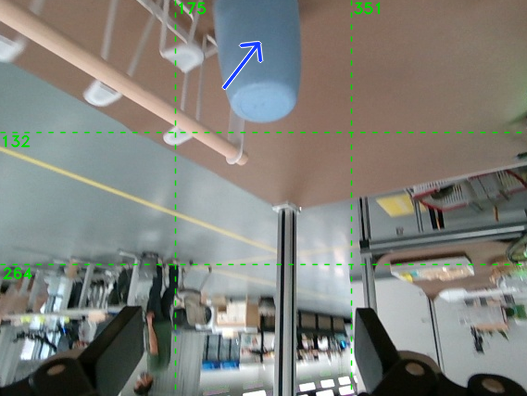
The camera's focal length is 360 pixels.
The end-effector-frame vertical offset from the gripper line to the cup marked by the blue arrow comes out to 15.6 centimetres up.
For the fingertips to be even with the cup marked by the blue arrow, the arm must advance 13.0 centimetres.
